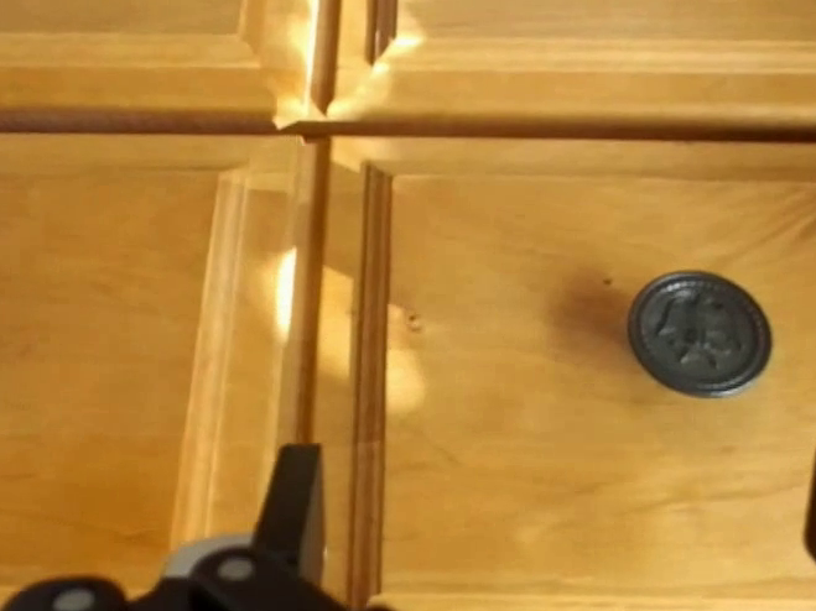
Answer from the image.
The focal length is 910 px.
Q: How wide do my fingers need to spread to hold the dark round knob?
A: approximately 0.031 m
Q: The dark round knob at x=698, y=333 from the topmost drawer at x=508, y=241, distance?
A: approximately 0.055 m
